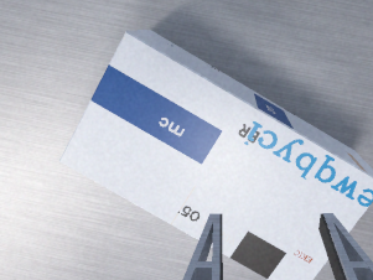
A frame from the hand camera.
How far away does the box located at (218, 159) sit from the point where this was shot?
A) 19.9cm
B) 42.6cm
C) 9.3cm
Answer: A) 19.9cm
Which is further into the scene, point (106, 46) or point (181, 201)?
A) point (106, 46)
B) point (181, 201)
Answer: A) point (106, 46)
Find the distance between point (203, 93) and the camera.
A) 6.2cm
B) 10.8cm
C) 3.6cm
D) 18.9cm
Answer: D) 18.9cm
How far is point (312, 182) from where the picture was taken?
A) 13.0cm
B) 19.6cm
Answer: B) 19.6cm
how far apart point (203, 93) and point (106, 46)
A) 14.9cm
B) 9.1cm
C) 24.3cm
Answer: B) 9.1cm
